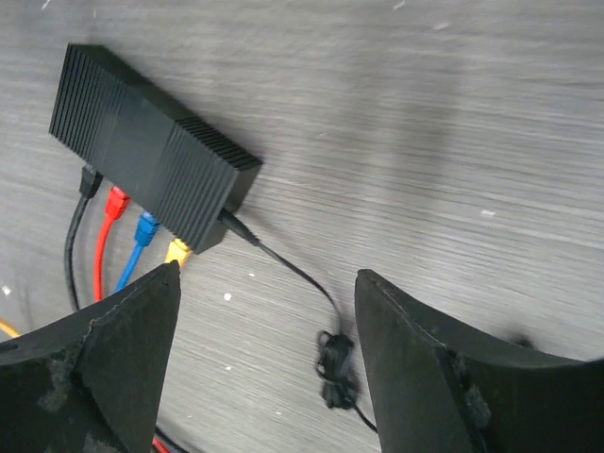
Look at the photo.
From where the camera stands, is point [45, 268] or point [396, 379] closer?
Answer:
point [396, 379]
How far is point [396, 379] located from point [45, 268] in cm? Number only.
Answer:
36.9
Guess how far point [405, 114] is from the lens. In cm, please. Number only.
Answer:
20.7
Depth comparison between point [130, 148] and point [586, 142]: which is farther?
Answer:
point [130, 148]
